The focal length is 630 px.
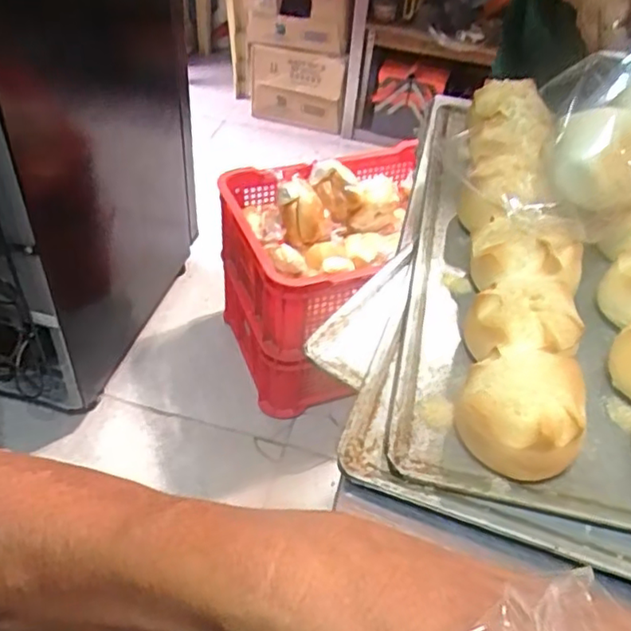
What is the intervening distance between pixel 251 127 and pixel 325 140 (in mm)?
285

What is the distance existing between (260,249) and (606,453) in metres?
0.838

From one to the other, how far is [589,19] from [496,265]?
9.39 inches

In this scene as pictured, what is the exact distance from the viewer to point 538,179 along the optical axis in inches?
18.27

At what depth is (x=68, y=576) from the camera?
20.2cm

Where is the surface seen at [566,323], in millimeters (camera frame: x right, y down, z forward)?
(149, 4, 374)

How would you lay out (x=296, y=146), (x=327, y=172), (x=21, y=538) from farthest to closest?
(x=296, y=146)
(x=327, y=172)
(x=21, y=538)

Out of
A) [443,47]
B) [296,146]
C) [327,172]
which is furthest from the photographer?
[296,146]

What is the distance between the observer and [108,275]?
1.212 m

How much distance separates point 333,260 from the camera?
1.121 meters

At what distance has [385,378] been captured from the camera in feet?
1.288

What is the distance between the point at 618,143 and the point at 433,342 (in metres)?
0.182

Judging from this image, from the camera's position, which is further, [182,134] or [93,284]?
[182,134]

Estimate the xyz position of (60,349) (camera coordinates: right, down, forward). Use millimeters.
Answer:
(-454, 60, 1126)

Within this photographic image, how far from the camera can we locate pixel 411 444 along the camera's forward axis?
0.354 m

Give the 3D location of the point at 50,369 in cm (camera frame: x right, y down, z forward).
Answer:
(-49.9, 10.1, 118.8)

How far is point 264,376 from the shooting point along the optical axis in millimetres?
1171

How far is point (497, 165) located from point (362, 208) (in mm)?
771

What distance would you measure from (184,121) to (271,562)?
1.358m

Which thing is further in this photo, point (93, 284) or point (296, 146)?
point (296, 146)

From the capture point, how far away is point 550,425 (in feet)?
1.046

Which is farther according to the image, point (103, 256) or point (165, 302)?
point (165, 302)

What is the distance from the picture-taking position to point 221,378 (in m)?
1.298
